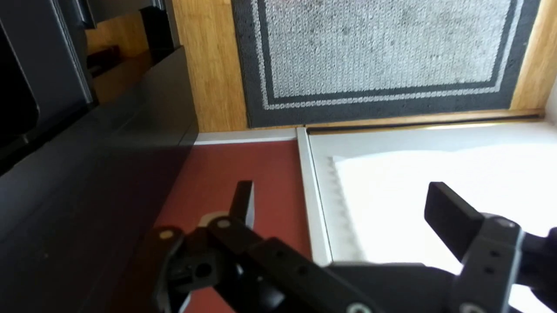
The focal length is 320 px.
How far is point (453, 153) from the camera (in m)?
1.184
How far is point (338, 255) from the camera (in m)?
0.774
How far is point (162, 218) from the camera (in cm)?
92.4
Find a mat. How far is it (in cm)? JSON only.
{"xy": [382, 51], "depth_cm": 121.4}
